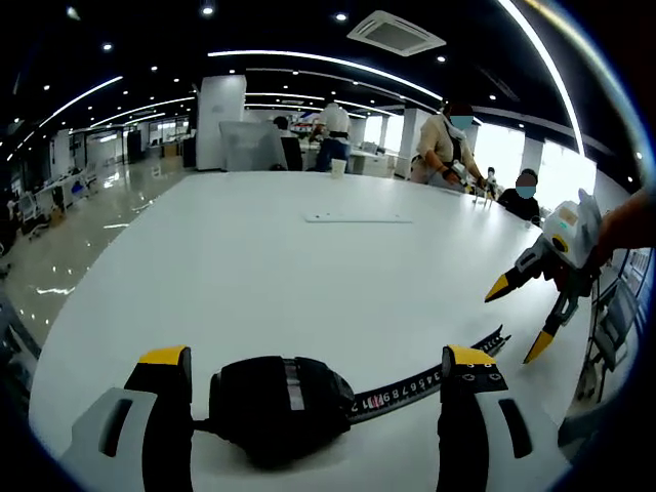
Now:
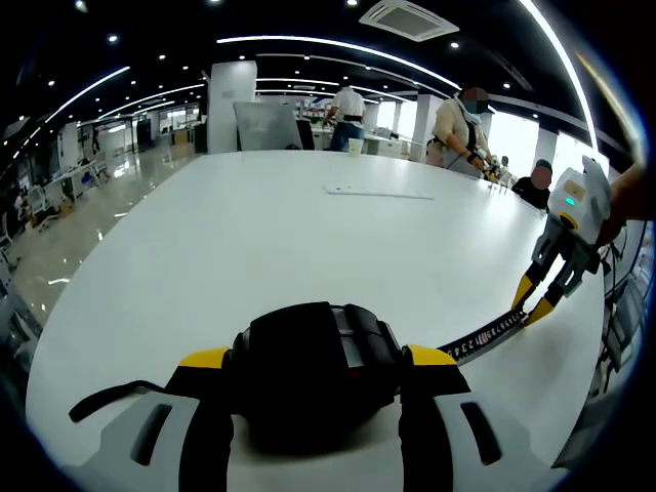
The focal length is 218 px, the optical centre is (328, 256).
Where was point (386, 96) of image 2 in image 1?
[373, 111]
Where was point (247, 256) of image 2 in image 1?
[226, 292]
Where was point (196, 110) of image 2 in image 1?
[186, 122]
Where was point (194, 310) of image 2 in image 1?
[179, 344]
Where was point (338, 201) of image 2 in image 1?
[317, 229]
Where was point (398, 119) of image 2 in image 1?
[385, 133]
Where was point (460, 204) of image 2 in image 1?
[441, 225]
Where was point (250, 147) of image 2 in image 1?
[236, 166]
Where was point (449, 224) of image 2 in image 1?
[427, 249]
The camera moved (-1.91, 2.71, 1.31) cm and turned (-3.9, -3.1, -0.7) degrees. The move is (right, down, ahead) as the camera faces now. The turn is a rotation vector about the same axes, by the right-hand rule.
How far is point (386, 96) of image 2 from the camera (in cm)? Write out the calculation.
Same point in image 1: (373, 111)
Lens distortion: too large to triangulate
Estimated depth ≈ 521.7 cm
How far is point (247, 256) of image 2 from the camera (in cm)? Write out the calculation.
Same point in image 1: (226, 292)
Lens distortion: too large to triangulate
Estimated depth ≈ 25.9 cm
